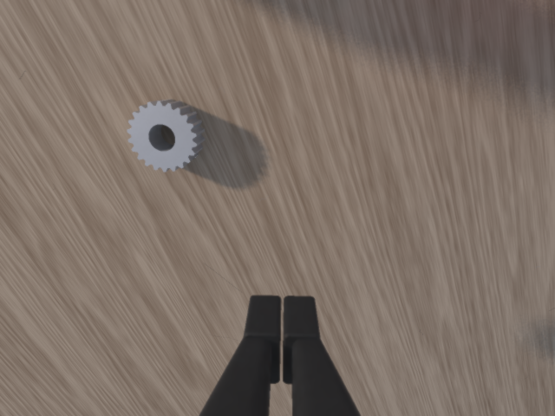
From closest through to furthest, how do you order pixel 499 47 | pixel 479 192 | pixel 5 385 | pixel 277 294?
1. pixel 499 47
2. pixel 479 192
3. pixel 277 294
4. pixel 5 385

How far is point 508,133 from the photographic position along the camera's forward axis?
0.133m

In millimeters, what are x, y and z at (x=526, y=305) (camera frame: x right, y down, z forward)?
(128, 50, 165)

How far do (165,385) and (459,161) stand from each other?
0.204m

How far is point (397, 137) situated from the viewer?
5.34 inches

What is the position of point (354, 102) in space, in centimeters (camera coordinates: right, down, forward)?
(3.1, -4.3, 13.1)

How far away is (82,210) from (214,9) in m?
0.109

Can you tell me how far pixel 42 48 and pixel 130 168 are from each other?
5.6 centimetres

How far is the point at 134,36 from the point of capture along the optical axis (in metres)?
0.125

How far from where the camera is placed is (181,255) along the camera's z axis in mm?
162

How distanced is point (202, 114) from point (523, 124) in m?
0.133

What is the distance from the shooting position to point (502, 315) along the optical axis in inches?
6.61

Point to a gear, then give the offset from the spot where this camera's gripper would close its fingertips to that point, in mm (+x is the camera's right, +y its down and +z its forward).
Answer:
[154, 140], offset (-52, -60, 37)

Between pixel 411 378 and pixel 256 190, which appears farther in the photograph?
pixel 411 378

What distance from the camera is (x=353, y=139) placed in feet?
0.448

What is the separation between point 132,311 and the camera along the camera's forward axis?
17.6 centimetres

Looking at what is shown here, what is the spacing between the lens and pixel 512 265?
0.513ft

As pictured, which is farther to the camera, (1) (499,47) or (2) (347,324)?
(2) (347,324)
